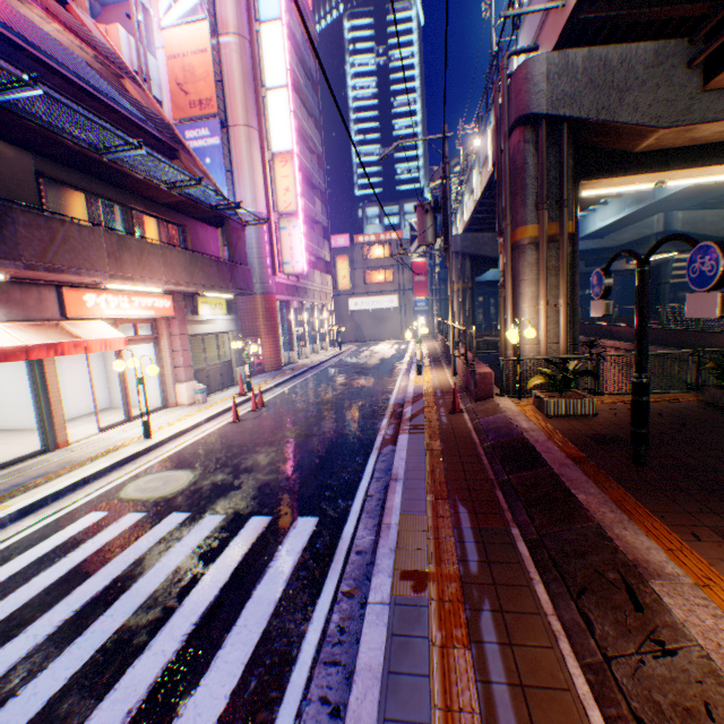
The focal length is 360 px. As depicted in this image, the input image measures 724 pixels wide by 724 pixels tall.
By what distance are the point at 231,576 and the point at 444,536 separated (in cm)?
266

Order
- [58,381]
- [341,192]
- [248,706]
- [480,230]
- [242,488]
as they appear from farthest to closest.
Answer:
[341,192]
[480,230]
[58,381]
[242,488]
[248,706]

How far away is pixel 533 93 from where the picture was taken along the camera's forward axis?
31.4ft

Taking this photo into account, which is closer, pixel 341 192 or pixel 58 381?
pixel 58 381

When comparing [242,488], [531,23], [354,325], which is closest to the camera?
[242,488]

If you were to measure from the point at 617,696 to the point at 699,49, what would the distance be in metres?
13.5

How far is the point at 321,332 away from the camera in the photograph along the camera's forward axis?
108 ft

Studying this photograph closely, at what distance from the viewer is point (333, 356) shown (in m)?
27.9

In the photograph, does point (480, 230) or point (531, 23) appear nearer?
point (531, 23)

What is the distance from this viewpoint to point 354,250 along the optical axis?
146 ft

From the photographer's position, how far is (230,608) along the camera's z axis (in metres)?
3.92

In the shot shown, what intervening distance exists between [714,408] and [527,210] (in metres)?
6.69

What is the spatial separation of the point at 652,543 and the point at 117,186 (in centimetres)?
1471

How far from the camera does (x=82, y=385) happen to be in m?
12.9

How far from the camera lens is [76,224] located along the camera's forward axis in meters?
8.28

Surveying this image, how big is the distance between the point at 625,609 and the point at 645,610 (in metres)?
0.15

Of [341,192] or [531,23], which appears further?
[341,192]

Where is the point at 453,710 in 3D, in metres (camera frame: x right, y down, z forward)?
(0.65, 2.47, 2.57)

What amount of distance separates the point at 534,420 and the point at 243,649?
718 cm

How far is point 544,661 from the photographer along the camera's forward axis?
288 centimetres

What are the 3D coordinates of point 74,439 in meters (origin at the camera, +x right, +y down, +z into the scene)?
(-8.00, 2.15, 10.05)

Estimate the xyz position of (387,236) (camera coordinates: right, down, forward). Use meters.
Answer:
(3.05, -15.00, 43.44)

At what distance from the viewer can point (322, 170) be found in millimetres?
33875
